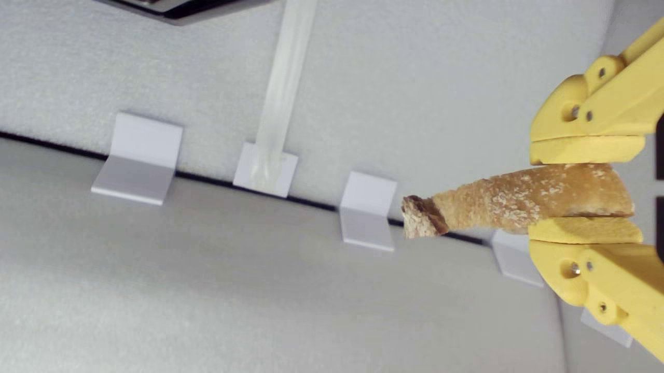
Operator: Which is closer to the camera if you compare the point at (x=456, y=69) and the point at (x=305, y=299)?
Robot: Looks like the point at (x=305, y=299).
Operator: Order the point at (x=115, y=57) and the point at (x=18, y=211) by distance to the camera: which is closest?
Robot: The point at (x=18, y=211), I think.
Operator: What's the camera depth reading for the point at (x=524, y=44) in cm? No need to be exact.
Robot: 55 cm.
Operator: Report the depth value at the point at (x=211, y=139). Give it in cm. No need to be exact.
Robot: 49 cm from the camera.
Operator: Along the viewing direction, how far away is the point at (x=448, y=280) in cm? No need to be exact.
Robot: Approximately 52 cm.
